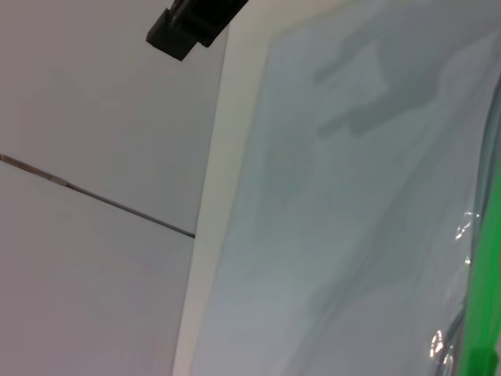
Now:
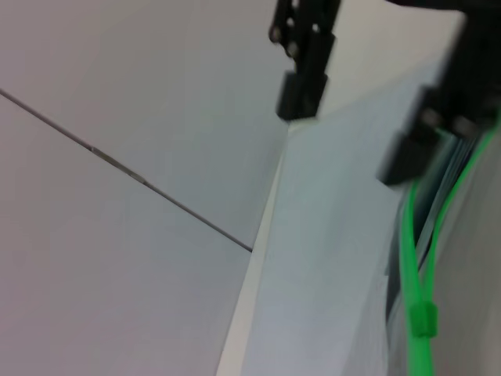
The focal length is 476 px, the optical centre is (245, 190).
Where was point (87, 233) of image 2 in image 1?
[10, 250]
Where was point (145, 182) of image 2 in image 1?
[67, 185]
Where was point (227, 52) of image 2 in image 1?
[138, 31]
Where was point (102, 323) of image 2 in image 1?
[43, 340]
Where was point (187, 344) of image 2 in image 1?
[139, 343]
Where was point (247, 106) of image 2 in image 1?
[169, 87]
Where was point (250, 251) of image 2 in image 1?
[193, 236]
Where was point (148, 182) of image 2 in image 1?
[71, 183]
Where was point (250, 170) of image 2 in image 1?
[181, 154]
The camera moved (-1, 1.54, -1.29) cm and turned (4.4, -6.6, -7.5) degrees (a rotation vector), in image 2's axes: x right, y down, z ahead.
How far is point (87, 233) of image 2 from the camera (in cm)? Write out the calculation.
Same point in image 1: (10, 250)
Lens distortion: small
Corrected for the turn = (10, 250) rotated by (-4.4, 6.6, 7.5) degrees = (65, 257)
Parallax in y = 257 - 233 = 24 px
Pixels from centre = 257 - 190 = 67 px
Depth = (focal length × move down - pixels from centre × move ahead) / parallax = (476 × 1.54 - 67 × (-1.29)) / 24 = (733.04 - (-86.43)) / 24 = 819.47 / 24 = 34.1 cm
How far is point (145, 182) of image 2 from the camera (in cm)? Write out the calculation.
Same point in image 1: (67, 185)
Lens distortion: small
Corrected for the turn = (67, 185) rotated by (-4.4, 6.6, 7.5) degrees = (127, 202)
Parallax in y = 202 - 182 = 20 px
Pixels from centre = 202 - 190 = 12 px
Depth = (focal length × move down - pixels from centre × move ahead) / parallax = (476 × 1.54 - 12 × (-1.29)) / 20 = (733.04 - (-15.48)) / 20 = 748.52 / 20 = 37.4 cm
